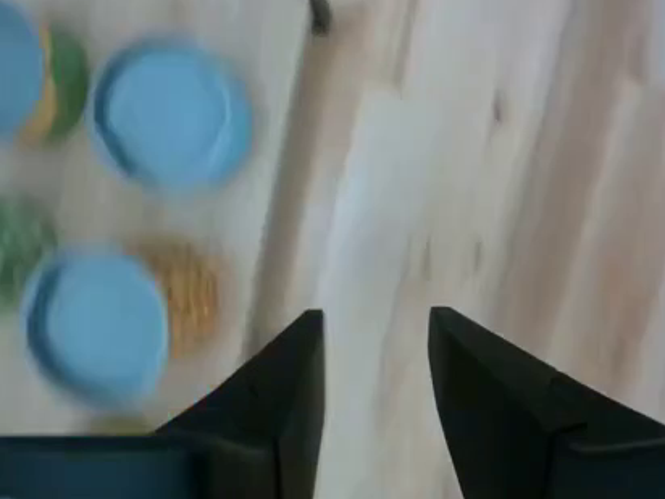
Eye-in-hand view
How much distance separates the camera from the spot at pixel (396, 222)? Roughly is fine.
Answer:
It's 0.28 m away.
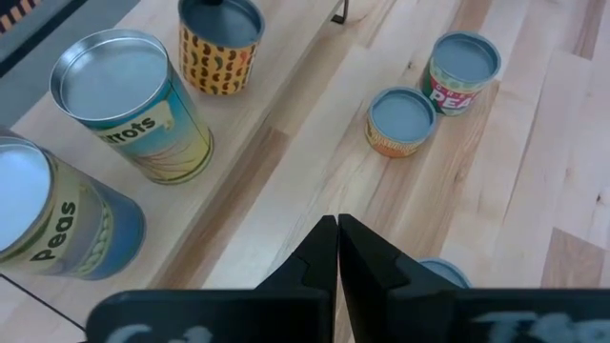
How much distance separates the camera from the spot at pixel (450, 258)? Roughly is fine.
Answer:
It's 0.28 m away.
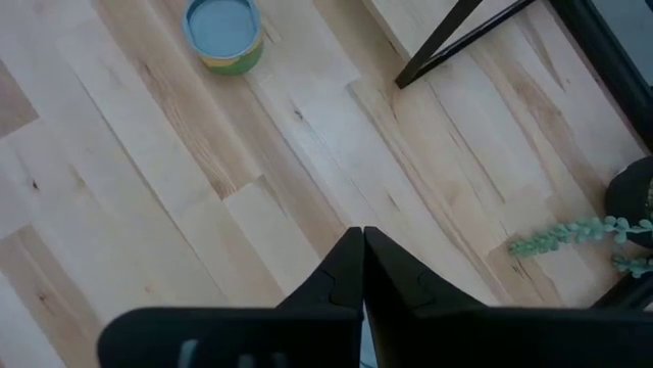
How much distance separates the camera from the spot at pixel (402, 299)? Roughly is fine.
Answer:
It's 0.06 m away.
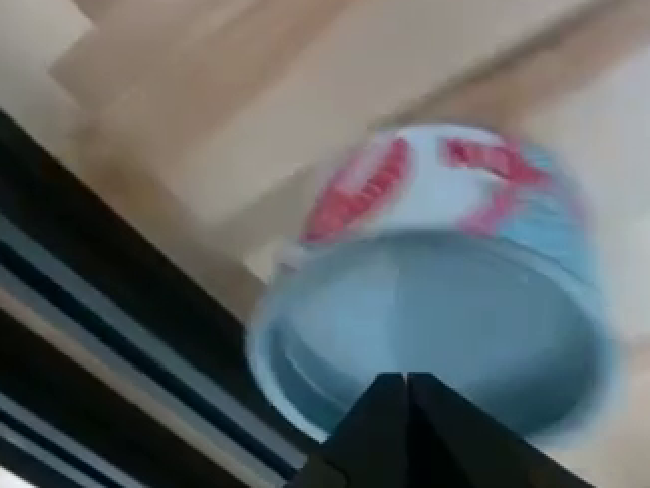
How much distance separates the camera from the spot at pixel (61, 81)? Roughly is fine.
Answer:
It's 0.14 m away.
